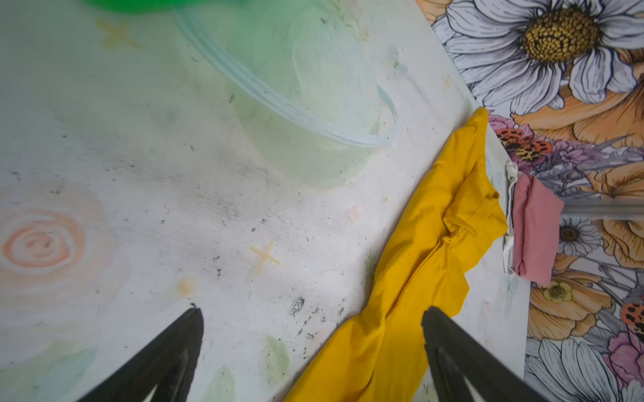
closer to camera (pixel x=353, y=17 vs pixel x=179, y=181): pixel x=179, y=181
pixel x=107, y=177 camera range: 147 millimetres
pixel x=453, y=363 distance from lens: 77 millimetres
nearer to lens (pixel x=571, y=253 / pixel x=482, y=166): pixel x=482, y=166
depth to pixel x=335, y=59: 263 millimetres
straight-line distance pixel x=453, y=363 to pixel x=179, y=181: 186 millimetres
